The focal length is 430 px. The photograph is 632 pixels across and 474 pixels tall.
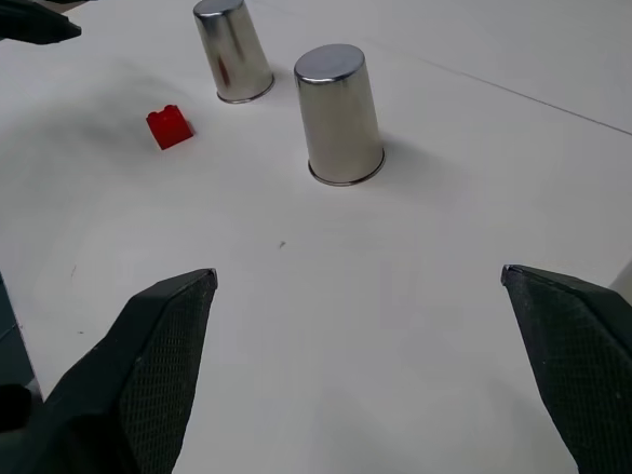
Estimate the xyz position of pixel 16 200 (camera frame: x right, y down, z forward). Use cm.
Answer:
(-24.8, -3.0, 35.1)

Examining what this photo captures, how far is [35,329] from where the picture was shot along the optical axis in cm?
26.3

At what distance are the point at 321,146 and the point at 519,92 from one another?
6.69 inches

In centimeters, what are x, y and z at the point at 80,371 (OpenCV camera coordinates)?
(-3.4, 1.9, 6.0)

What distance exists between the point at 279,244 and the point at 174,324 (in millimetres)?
193

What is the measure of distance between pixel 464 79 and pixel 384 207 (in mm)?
156

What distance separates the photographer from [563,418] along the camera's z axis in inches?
3.06

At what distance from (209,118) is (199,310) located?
12.63 inches

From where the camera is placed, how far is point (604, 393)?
66mm

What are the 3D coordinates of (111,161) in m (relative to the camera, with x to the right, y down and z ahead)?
(-0.173, -0.064, 0.361)

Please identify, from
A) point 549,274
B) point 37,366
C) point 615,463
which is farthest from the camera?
point 37,366

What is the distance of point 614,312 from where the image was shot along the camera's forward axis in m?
0.07

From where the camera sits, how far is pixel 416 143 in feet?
1.01

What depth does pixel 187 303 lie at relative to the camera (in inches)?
3.23

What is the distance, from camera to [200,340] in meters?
0.09

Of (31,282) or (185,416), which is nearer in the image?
(185,416)

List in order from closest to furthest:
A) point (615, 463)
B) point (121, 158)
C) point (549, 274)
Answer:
point (615, 463) < point (549, 274) < point (121, 158)

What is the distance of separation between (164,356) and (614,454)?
72 millimetres

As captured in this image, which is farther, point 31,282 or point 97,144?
point 97,144

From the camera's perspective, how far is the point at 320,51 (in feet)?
0.87

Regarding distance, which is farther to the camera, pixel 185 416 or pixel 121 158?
pixel 121 158

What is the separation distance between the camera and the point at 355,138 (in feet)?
0.90
